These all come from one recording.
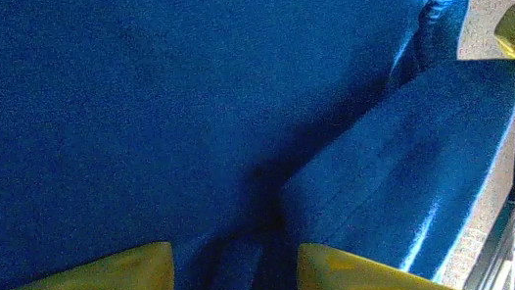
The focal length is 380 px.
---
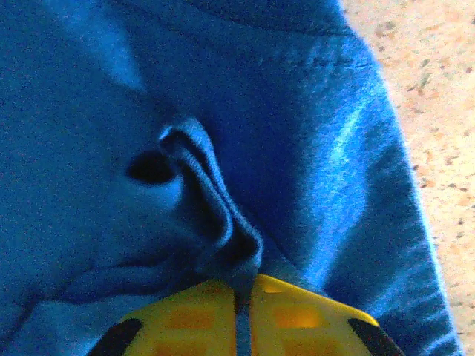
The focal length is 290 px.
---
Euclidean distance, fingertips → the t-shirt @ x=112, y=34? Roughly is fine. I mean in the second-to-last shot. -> roughly 6cm
